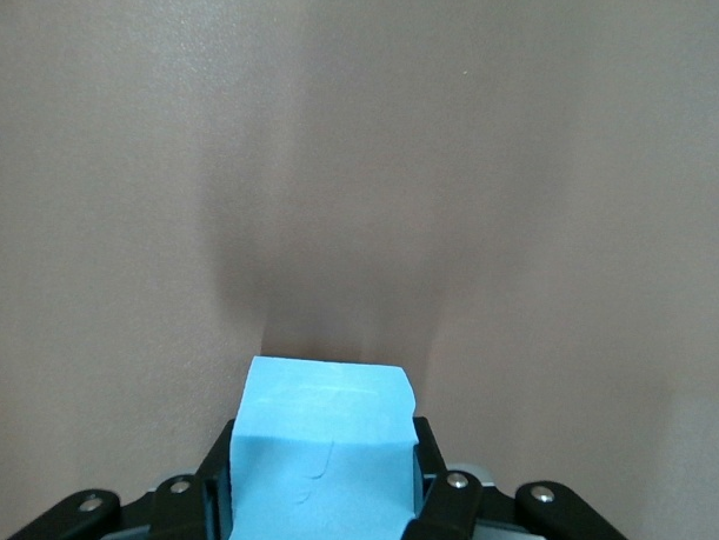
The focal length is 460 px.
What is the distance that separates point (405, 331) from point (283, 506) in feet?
0.311

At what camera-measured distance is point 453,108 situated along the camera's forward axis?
18.1cm

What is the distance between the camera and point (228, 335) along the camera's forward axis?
188mm

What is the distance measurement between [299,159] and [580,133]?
0.117m

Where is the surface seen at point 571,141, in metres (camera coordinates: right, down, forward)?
(0.089, -0.054, 0.190)

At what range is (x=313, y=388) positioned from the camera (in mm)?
151

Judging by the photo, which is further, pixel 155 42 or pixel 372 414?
pixel 155 42

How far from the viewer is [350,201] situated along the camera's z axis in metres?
0.183

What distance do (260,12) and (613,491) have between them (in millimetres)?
274

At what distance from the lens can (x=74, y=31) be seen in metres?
0.159

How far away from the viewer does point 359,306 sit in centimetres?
19.3

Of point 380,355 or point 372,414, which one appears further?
point 380,355

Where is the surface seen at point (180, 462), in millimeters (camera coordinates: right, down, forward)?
(-77, 83, 194)

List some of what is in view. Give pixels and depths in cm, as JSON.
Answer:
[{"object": "light blue block", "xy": [327, 441], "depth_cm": 12.5}]

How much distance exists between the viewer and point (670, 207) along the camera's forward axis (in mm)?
202

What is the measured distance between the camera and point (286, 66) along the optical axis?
0.170 m

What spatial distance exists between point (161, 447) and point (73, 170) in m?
0.118

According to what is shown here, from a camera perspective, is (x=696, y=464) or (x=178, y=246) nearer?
(x=178, y=246)
